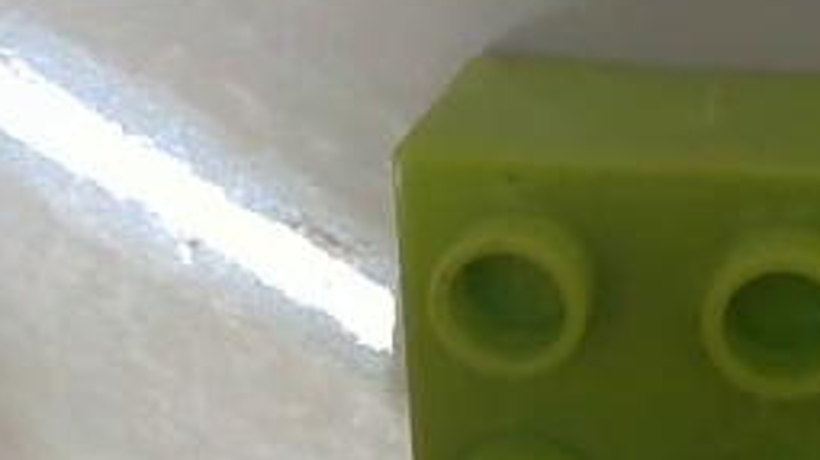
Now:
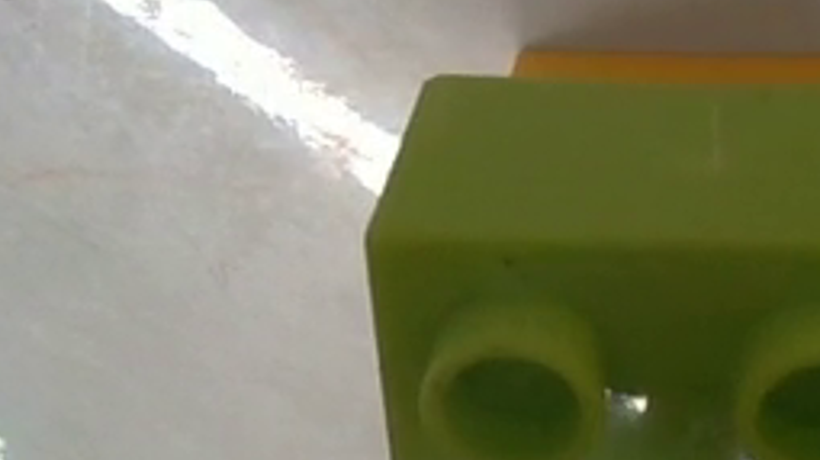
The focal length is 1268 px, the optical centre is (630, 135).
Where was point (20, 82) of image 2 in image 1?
out of view
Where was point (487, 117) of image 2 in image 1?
moved
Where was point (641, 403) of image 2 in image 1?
moved
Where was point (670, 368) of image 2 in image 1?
moved
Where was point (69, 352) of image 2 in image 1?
out of view
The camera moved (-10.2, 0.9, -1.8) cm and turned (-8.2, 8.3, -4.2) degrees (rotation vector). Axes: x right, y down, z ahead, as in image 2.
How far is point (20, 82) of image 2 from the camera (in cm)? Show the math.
Match in image 1: out of view, so can't triangulate
Estimated depth ~ 12.8 cm
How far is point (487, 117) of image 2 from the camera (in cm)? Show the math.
Match in image 1: it moved, so can't triangulate
Estimated depth ~ 7.8 cm
